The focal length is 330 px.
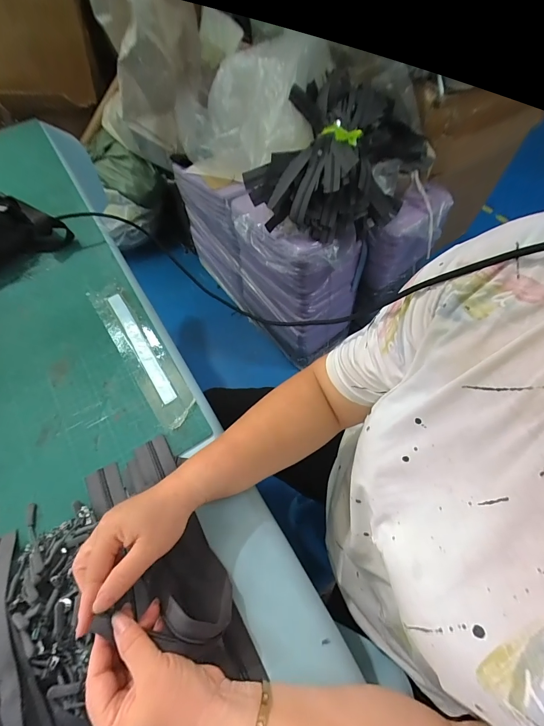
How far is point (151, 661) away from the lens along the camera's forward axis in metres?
0.249

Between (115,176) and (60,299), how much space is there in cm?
105.9

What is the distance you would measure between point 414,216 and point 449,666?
102.3 cm

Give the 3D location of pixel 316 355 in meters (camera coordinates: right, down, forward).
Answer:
(0.162, -0.029, 1.210)

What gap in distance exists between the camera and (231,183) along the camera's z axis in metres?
1.109

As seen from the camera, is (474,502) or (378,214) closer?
(474,502)

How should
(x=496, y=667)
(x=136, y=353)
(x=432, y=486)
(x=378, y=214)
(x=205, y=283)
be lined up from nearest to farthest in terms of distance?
1. (x=496, y=667)
2. (x=432, y=486)
3. (x=136, y=353)
4. (x=378, y=214)
5. (x=205, y=283)

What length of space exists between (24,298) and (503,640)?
68.7 centimetres

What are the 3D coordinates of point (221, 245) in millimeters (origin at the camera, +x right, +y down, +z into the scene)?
(-189, -440, 1230)

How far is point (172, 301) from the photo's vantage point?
1.322 m

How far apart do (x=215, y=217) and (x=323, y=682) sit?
1.188 metres

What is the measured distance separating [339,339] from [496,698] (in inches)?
43.58

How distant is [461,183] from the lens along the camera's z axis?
1059mm

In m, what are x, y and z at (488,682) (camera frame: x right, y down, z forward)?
(0.129, 0.190, 0.196)

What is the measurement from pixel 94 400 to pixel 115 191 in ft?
3.876

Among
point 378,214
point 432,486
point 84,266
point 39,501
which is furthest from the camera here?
point 378,214

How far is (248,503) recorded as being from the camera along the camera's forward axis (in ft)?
1.246

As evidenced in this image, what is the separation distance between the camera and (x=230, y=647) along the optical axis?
32.0 cm

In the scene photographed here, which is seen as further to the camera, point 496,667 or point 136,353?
point 136,353

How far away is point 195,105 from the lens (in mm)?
1093

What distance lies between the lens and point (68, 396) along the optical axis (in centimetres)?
45.1

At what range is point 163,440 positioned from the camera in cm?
41.6

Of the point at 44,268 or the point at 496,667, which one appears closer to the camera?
the point at 496,667
